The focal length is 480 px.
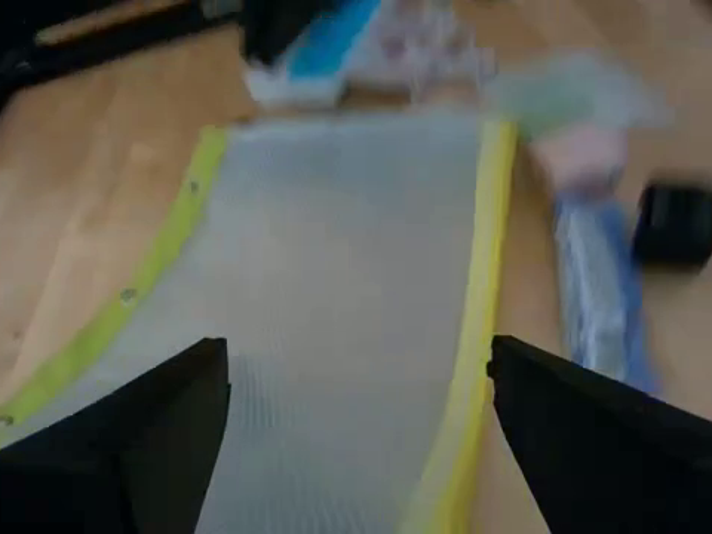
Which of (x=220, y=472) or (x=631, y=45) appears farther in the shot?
(x=631, y=45)

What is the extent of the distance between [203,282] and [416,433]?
177 mm

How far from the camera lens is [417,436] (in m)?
0.241

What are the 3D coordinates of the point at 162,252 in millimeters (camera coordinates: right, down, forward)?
(-148, -11, 354)

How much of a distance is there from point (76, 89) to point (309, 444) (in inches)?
21.66

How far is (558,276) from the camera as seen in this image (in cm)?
28.4

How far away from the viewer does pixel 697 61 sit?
1.227ft

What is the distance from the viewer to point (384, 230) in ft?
1.076

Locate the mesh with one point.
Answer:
(340,297)

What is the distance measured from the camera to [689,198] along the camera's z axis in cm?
26.3

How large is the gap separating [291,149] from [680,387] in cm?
30.7

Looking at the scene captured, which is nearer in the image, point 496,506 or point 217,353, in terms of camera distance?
point 217,353

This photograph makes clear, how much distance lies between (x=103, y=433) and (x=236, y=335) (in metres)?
0.242

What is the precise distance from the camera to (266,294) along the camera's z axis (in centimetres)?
31.2

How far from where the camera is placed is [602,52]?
40.3 centimetres

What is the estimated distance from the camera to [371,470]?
23.4cm

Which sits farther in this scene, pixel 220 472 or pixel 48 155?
pixel 48 155

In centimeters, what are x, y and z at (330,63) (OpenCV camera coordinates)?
(-2.3, -17.8, 41.9)
